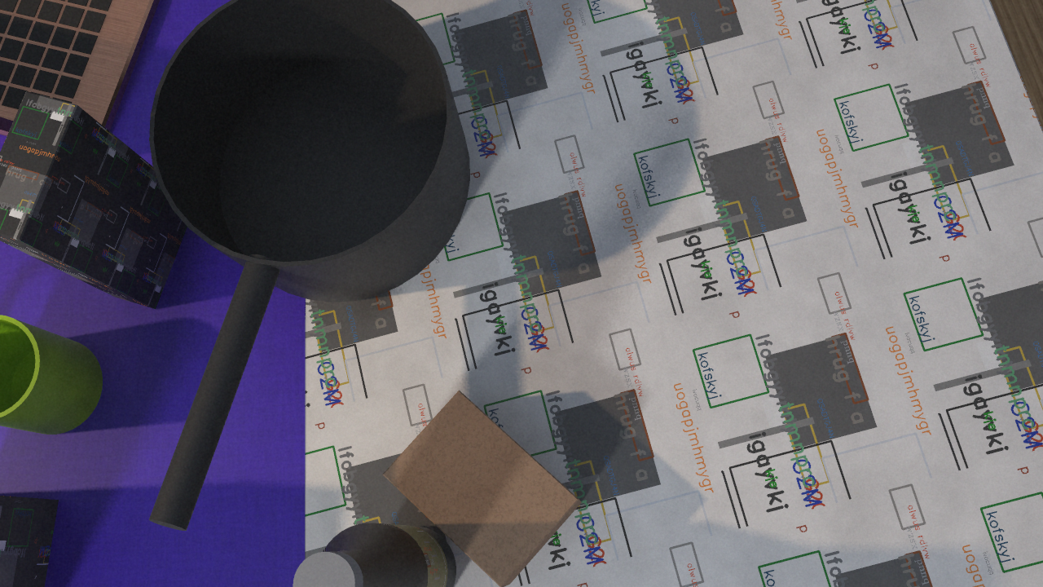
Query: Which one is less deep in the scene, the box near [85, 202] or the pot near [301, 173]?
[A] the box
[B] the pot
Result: [A] the box
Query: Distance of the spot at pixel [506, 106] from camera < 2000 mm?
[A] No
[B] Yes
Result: [B] Yes
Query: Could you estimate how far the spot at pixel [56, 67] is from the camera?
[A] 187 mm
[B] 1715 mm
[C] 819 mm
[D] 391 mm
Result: [C] 819 mm
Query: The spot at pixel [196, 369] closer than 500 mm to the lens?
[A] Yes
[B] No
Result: [B] No
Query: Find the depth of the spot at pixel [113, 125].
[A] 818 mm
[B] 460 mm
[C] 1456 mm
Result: [A] 818 mm
